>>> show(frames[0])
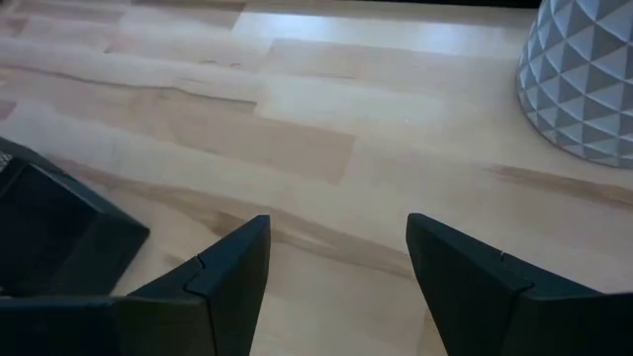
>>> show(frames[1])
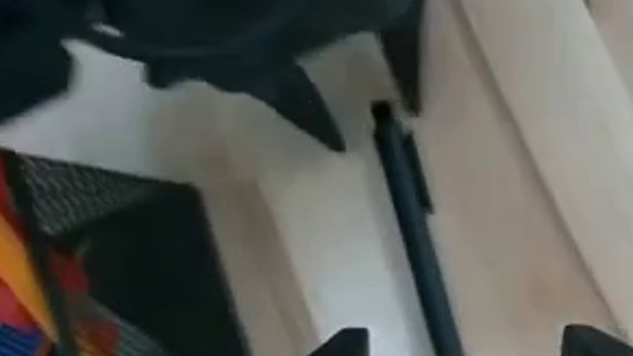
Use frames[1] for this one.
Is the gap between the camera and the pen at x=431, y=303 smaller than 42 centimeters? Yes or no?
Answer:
Yes.
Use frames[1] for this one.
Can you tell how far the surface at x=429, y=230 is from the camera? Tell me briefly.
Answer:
Estimated at 24.9 centimeters.
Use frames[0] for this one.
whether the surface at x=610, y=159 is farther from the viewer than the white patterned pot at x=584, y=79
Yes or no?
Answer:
Yes.
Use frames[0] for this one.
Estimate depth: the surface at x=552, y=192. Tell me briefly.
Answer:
Around 20.3 centimeters.
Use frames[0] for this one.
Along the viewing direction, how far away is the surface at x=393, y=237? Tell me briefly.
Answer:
21.7 centimeters, roughly.
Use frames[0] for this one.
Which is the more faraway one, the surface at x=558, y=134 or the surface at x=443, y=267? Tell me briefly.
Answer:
the surface at x=558, y=134
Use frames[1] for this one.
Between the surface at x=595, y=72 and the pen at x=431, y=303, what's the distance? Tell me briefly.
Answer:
Around 9.8 centimeters.
